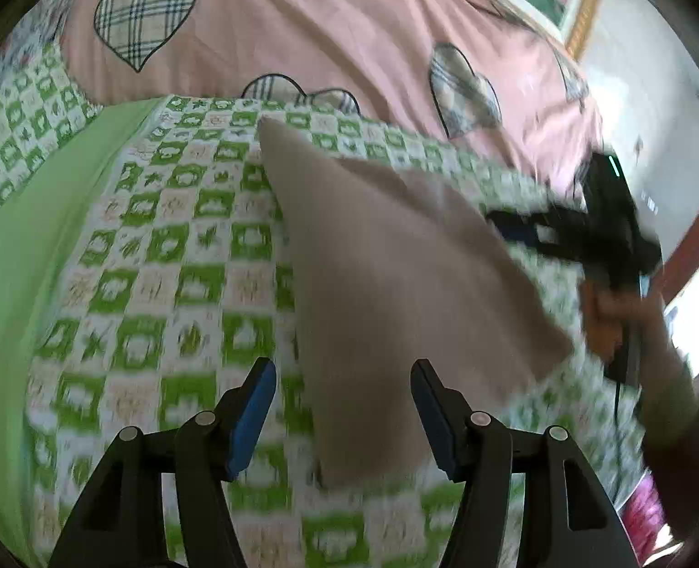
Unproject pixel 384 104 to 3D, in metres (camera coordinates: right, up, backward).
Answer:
(0.065, 0.322, -0.430)

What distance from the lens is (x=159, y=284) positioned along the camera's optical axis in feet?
0.613

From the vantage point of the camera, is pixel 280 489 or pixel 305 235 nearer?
pixel 280 489

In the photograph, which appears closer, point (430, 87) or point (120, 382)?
point (120, 382)

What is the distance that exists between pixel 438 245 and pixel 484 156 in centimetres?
46.4

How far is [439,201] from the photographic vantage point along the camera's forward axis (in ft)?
0.896

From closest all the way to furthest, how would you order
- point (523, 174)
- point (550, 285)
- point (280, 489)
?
point (280, 489), point (550, 285), point (523, 174)

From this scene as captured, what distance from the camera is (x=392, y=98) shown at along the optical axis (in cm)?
42.3

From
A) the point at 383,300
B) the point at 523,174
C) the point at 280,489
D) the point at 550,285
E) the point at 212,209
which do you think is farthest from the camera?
the point at 523,174

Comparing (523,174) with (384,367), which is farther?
(523,174)

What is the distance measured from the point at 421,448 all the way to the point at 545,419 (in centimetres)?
17.8

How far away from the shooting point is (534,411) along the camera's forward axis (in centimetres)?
21.7

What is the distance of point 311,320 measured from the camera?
0.178 meters

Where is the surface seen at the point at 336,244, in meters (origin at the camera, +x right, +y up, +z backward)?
(-0.009, 0.028, -0.198)

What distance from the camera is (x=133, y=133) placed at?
0.863 ft

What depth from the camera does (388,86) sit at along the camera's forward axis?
40.4cm

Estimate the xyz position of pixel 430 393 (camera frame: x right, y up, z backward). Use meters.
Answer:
(0.029, -0.039, -0.092)

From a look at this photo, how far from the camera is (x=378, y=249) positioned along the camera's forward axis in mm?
204

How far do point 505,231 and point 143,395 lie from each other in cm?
33.1

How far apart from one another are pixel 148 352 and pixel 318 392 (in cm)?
12.1

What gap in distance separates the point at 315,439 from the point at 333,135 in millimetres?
392

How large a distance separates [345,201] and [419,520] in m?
0.245

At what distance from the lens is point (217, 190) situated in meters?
0.262
